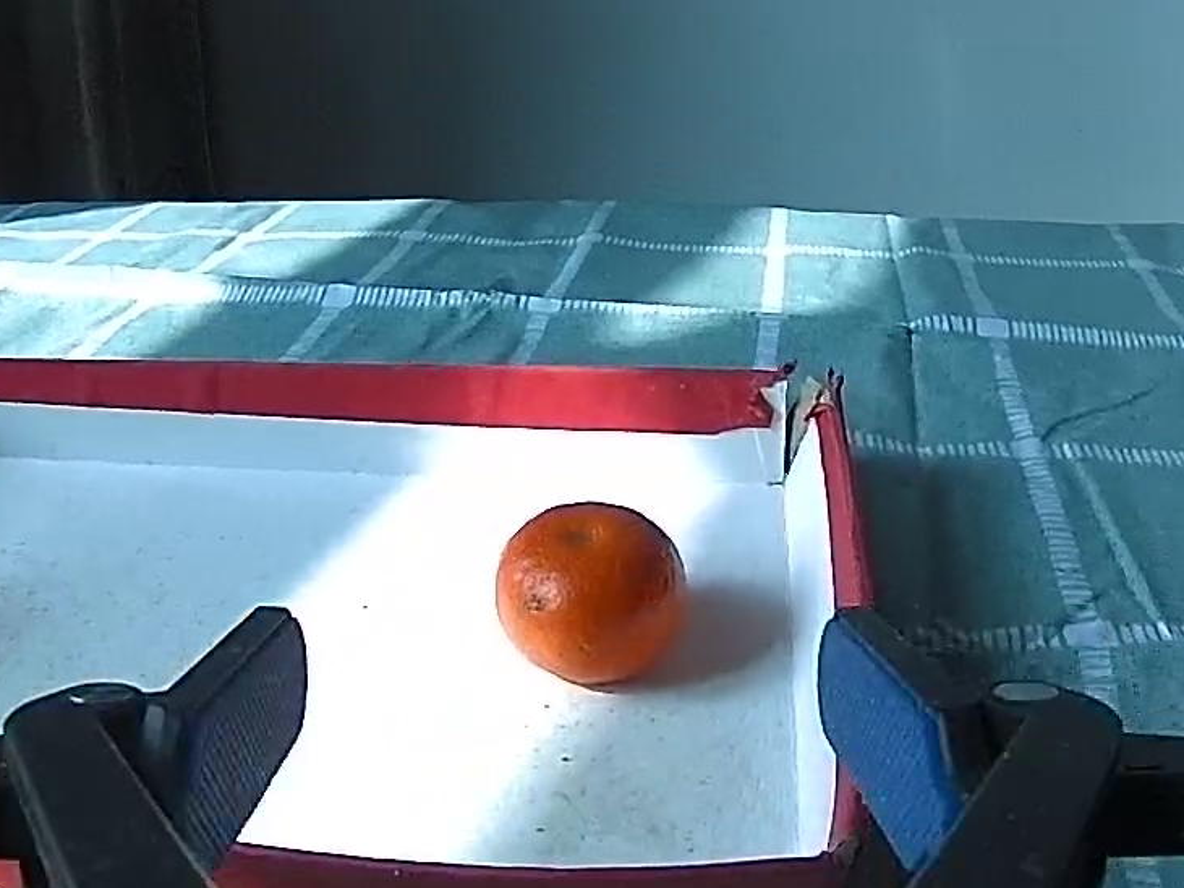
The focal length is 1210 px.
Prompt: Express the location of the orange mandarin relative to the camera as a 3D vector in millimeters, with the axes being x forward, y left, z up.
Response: 259, -5, -54

